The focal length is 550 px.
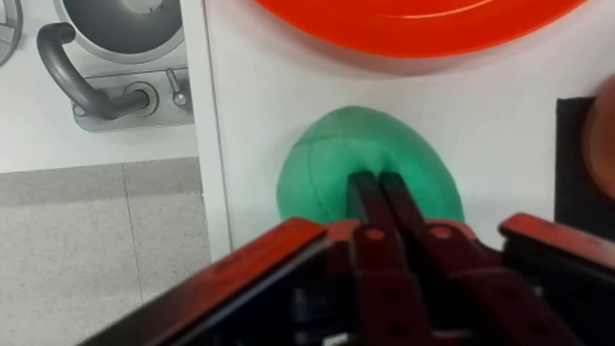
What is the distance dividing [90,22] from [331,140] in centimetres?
48.8

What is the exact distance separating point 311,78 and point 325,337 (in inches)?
4.53

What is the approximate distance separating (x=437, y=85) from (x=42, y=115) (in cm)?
50.0

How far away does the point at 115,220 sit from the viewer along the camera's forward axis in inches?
41.95

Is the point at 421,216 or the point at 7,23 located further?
the point at 7,23

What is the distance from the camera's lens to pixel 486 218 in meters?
0.22

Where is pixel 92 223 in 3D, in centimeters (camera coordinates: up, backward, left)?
(-9.9, -106.7, 42.4)

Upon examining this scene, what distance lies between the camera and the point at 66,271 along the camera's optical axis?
42.80 inches

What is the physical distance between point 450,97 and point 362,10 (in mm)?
49

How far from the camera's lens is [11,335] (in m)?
1.11

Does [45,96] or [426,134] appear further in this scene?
[45,96]

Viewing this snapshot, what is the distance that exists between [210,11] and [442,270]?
142 millimetres

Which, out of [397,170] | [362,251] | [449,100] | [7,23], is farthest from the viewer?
[7,23]

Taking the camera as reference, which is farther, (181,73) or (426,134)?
(181,73)

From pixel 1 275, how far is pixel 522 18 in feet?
3.81

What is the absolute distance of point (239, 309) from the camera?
100mm

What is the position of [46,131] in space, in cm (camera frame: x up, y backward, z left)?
(4.6, -58.5, 28.5)

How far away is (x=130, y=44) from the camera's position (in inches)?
22.80

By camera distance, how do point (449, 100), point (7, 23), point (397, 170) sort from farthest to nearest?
point (7, 23), point (449, 100), point (397, 170)

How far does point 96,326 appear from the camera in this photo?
3.650 feet

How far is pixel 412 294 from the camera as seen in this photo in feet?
0.33

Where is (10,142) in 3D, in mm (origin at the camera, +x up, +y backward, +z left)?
(34, -587, 325)

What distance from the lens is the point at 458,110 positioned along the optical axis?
0.21m
